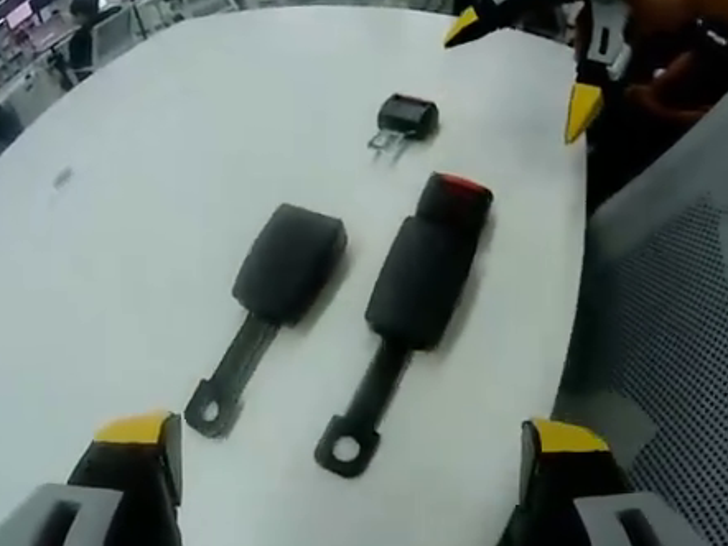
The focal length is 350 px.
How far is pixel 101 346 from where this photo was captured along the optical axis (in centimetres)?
18.8

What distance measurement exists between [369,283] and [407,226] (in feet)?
0.141

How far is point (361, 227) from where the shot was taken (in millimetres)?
243

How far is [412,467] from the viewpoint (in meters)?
0.158

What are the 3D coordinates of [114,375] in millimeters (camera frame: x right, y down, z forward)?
(-159, 69, 177)

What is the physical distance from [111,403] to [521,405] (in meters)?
0.244

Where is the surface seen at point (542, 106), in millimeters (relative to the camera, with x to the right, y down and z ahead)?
(215, -193, 342)

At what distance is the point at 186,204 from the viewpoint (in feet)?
0.854

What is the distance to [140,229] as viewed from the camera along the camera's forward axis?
0.246 meters

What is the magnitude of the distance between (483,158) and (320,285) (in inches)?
7.26

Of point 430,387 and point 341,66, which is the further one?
point 341,66

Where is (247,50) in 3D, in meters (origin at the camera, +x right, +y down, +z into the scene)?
(-0.183, -0.357, 0.456)

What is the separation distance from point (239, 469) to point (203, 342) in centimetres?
8.2

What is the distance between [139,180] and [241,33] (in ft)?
1.428

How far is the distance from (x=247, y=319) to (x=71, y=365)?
0.143 meters

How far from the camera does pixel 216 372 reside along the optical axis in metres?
0.183

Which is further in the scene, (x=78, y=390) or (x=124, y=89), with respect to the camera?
(x=124, y=89)

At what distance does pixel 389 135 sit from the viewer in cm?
30.3

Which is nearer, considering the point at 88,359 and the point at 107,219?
the point at 88,359

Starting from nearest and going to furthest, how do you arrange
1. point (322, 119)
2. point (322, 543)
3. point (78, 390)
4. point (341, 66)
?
1. point (322, 543)
2. point (78, 390)
3. point (322, 119)
4. point (341, 66)

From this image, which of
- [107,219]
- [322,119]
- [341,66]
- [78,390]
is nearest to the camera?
[78,390]

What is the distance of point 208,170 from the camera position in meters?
0.284

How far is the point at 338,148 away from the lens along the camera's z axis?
29.4 centimetres
